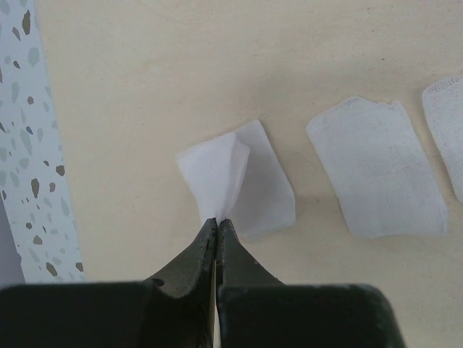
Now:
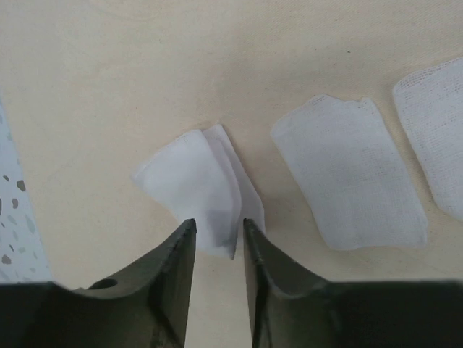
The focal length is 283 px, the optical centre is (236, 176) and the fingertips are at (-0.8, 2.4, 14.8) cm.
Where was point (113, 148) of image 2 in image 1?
[154, 138]
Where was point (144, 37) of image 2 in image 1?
[193, 38]
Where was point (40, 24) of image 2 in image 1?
[97, 23]
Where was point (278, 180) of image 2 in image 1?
[310, 172]
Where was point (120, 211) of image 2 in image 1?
[155, 197]
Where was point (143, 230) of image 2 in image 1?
[176, 216]
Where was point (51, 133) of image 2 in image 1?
[95, 122]
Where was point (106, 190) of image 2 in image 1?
[143, 177]
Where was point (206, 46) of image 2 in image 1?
[252, 49]
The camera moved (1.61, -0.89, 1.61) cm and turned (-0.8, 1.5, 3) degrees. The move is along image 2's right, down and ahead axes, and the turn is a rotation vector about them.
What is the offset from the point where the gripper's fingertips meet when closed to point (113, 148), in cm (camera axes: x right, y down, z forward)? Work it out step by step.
Match in image 1: (154, 138)
Lens distortion: small
Without the rotation = (154, 138) rotated by (0.8, -1.5, -3) degrees = (144, 138)
Shift in x = 144 − 113 = 31 px
Pixels from centre = 144 − 236 = -92 px
Depth = (focal length × move right − pixels from centre × move ahead) ÷ shift = (283 × 1.61 − (-92) × 1.61) ÷ 31 = (455.63 − (-148.12)) ÷ 31 = 603.75 ÷ 31 = 19.5 cm
Right of the camera = (x − centre x) × depth ÷ focal length = (113 − 236) × 19.5 ÷ 283 = -8.5 cm
Down from the camera = (y − centre y) × depth ÷ focal length = (148 − 176) × 19.5 ÷ 283 = -1.9 cm
Offset = (right, down, depth) − fingertips = (-8.5, -1.9, 19.5) − (-0.8, 2.4, 14.8) = (-7.7, -4.3, 4.7) cm
Between the fingers? no
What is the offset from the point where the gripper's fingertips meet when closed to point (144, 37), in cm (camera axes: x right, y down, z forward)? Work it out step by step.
Match in image 1: (193, 38)
Lens distortion: small
Without the rotation = (193, 38) rotated by (0.8, -1.5, -3) degrees = (178, 35)
Shift in x = 178 − 144 = 34 px
Pixels from centre = 178 − 236 = -58 px
Depth = (focal length × move right − pixels from centre × move ahead) ÷ shift = (283 × 1.61 − (-58) × 1.61) ÷ 34 = (455.63 − (-93.38)) ÷ 34 = 549.01 ÷ 34 = 16.1 cm
Right of the camera = (x − centre x) × depth ÷ focal length = (144 − 236) × 16.1 ÷ 283 = -5.2 cm
Down from the camera = (y − centre y) × depth ÷ focal length = (37 − 176) × 16.1 ÷ 283 = -7.9 cm
Offset = (right, down, depth) − fingertips = (-5.2, -7.9, 16.1) − (-0.8, 2.4, 14.8) = (-4.4, -10.3, 1.3) cm
Between the fingers? no
